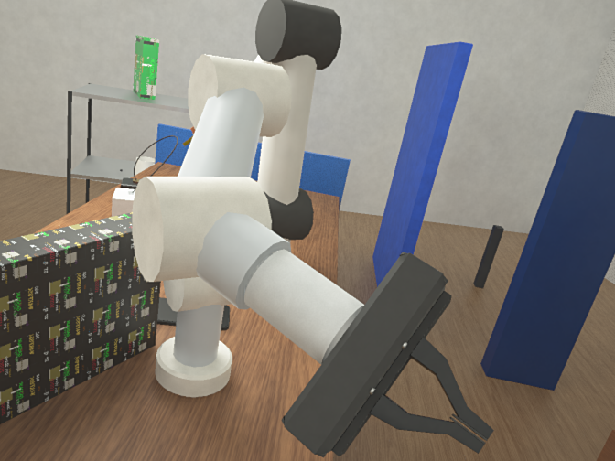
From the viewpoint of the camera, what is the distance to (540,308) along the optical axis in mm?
2035

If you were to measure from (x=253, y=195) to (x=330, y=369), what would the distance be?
14.7 centimetres

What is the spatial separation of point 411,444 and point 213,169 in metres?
1.561

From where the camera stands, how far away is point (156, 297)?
69.1cm

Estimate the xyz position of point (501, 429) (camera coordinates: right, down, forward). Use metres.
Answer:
(0.710, 0.734, 1.851)

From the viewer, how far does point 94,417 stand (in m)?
0.574

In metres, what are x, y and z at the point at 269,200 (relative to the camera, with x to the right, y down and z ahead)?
(-0.074, -0.057, 0.926)

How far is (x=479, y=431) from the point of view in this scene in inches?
11.44

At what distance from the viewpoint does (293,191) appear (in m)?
0.946

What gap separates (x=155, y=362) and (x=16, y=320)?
8.85 inches

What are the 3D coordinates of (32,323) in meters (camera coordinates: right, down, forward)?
(-0.307, 0.103, 0.527)

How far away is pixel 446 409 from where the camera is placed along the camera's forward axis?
1896 mm

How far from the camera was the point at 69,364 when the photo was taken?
1.944ft

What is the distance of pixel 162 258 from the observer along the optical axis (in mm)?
334

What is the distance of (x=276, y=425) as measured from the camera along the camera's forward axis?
62.4cm

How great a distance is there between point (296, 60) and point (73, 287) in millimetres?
541
